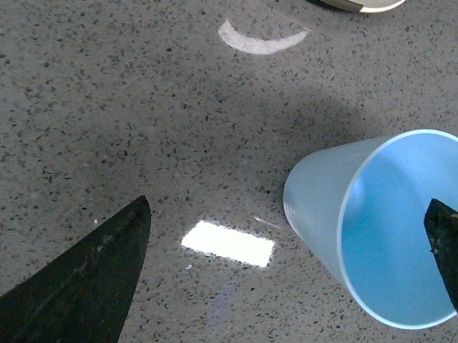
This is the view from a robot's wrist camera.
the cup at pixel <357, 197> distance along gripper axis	8 centimeters
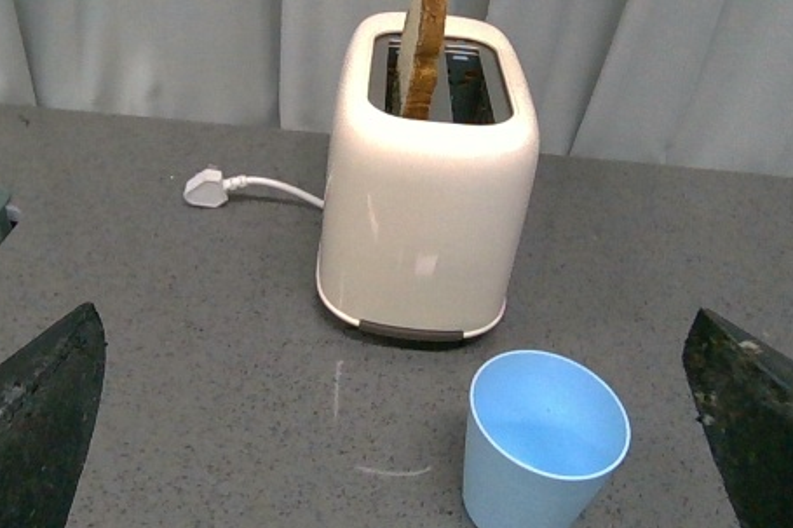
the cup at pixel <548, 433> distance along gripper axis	20 centimeters
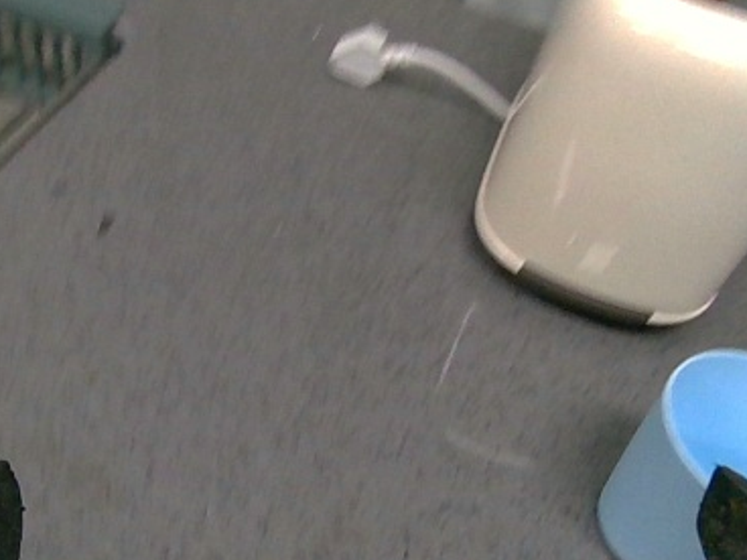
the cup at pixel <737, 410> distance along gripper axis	20 centimeters
